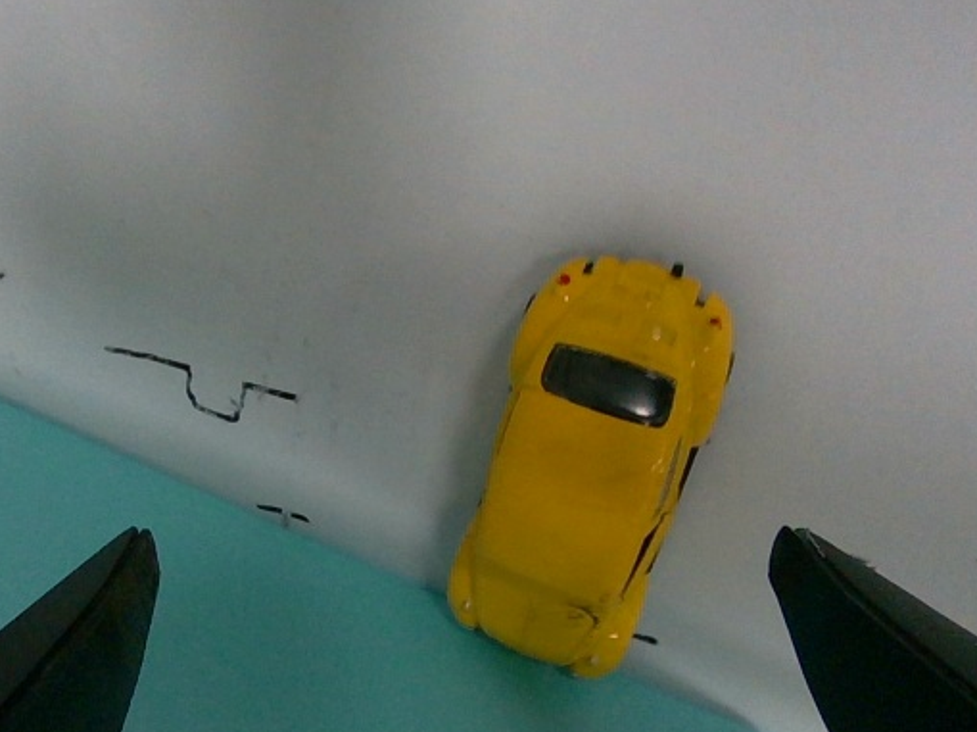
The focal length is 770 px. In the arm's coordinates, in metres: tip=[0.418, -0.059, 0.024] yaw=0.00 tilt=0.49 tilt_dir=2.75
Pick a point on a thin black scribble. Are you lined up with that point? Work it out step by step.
Thin black scribble: at (190, 394)
Spot straight below the gripper: (564, 385)
Error right in the image ≈ -0.119 m
Error up in the image ≈ -0.035 m
Image right, in the arm's axes = (cos(yaw), sin(yaw)) = (cos(0.00), sin(0.00)) = (1.000, 0.000)
Image up, in the arm's axes = (-sin(yaw), cos(yaw)) = (0.000, 1.000)
Move = error right · image right + error up · image up = -0.119 · (1.000, 0.000) + (-0.035) · (0.000, 1.000) = (-0.119, -0.035) m
Target = tip + move = (0.418, -0.059) + (-0.119, -0.035) = (0.299, -0.094) m
Distance to move = √((-0.119)² + (-0.035)²) = 0.124 m
Lined up (within 0.02 m)? 0.124 ≥ 0.02, so no
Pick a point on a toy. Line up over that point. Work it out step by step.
Toy: at (601, 458)
Spot straight below the gripper: (564, 385)
Error right in the image ≈ 0.010 m
Error up in the image ≈ -0.012 m
Image right, in the arm's axes = (cos(yaw), sin(yaw)) = (cos(0.00), sin(0.00)) = (1.000, 0.000)
Image up, in the arm's axes = (-sin(yaw), cos(yaw)) = (0.000, 1.000)
Move = error right · image right + error up · image up = 0.010 · (1.000, 0.000) + (-0.012) · (0.000, 1.000) = (0.010, -0.012) m
Target = tip + move = (0.418, -0.059) + (0.010, -0.012) = (0.428, -0.071) m
Distance to move = √(0.010² + (-0.012)²) = 0.016 m
Lined up before the move (within 0.02 m)? 0.016 < 0.02, so yes
